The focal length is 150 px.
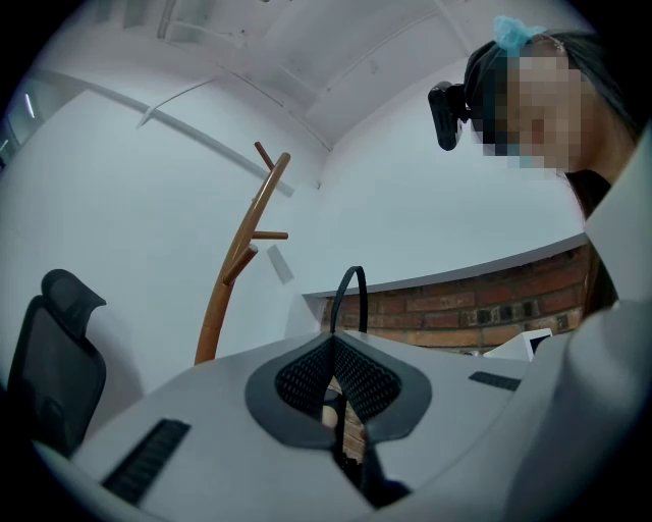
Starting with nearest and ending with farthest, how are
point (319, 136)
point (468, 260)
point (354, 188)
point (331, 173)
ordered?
1. point (468, 260)
2. point (354, 188)
3. point (331, 173)
4. point (319, 136)

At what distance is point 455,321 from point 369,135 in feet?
4.302

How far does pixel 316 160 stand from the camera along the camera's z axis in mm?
1277

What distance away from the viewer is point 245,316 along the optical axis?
68.8 centimetres

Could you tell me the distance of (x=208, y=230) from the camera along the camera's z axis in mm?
656

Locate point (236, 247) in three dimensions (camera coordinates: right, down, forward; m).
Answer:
(-0.166, -0.022, 0.261)

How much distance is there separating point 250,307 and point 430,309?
0.783 m

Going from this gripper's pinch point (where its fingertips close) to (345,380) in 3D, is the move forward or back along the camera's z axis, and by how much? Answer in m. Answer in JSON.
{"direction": "back", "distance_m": 0.023}

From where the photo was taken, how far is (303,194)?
1003 millimetres

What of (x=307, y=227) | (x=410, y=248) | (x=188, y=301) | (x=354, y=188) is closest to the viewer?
(x=410, y=248)

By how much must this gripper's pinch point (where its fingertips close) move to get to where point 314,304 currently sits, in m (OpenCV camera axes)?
(-0.073, 0.189, 0.689)

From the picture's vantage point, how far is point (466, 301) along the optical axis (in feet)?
1.155

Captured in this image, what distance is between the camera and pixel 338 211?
835 millimetres

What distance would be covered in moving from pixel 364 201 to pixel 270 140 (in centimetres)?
92.7

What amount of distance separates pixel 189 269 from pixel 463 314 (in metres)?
1.049

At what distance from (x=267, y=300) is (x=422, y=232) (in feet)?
2.546

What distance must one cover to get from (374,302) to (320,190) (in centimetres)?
95.4

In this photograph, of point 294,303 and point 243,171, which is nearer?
point 294,303

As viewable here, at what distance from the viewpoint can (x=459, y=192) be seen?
0.367m

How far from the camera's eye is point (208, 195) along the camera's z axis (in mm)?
680

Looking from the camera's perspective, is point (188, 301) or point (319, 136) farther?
point (319, 136)

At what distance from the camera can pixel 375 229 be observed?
0.582m

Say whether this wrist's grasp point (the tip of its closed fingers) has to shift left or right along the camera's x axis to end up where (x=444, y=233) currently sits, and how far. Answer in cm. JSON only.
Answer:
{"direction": "right", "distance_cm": 32.7}

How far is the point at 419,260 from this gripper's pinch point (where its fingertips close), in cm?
39.5

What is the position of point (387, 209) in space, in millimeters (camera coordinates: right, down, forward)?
(244, -197, 574)

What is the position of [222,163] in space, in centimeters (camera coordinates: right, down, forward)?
(-64.3, -59.1, 75.7)

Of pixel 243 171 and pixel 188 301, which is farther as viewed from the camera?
pixel 243 171
